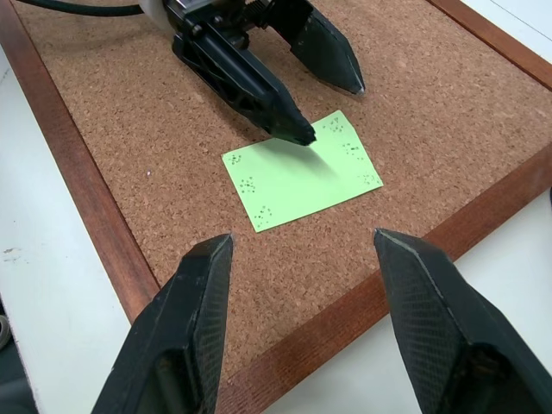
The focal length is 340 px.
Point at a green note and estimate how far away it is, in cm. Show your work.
Location: (286, 181)
Opposite edges: (239, 194), (363, 148)
Apparent span = √((363 - 239)² + (194 - 148)²) = 132 px
True span ≈ 7.5 cm
Depth = focal length × true span / apparent span = 340 × 7.5 / 132 = 19.3 cm
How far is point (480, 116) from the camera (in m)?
0.204
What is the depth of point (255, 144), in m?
0.193
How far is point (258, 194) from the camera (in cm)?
17.9
